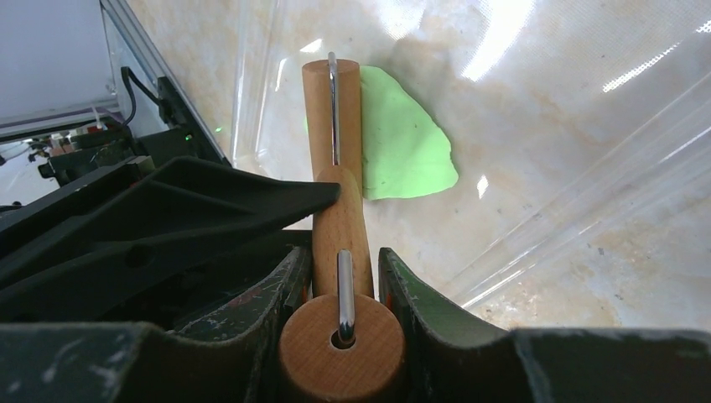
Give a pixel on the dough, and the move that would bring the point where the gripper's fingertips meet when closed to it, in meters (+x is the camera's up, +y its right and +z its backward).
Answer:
(402, 142), offset (0.055, 0.031, -0.057)

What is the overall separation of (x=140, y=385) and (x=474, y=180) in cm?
17.8

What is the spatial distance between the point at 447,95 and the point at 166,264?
145 mm

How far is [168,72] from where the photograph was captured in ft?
1.508

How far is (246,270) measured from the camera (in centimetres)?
16.1

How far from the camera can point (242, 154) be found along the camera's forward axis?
15.31 inches

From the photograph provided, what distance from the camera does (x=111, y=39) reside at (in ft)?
1.901

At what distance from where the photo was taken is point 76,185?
0.457 ft

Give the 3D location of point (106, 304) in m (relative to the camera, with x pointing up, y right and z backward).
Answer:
(-0.032, -0.079, -0.113)

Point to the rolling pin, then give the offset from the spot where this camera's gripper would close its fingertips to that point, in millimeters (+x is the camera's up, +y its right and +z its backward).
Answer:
[320,126], offset (60, -14, -36)

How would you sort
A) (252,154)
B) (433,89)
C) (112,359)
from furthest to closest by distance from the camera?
(252,154), (433,89), (112,359)

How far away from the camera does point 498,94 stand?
0.161 meters

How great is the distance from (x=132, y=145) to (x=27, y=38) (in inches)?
12.46

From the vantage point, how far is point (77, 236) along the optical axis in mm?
115

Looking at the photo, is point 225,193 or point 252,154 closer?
point 225,193

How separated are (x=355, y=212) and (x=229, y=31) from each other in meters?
0.248

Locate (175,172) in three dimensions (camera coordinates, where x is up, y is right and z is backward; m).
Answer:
(0.014, -0.079, -0.159)

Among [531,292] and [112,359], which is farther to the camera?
[531,292]

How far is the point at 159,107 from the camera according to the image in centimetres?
47.4
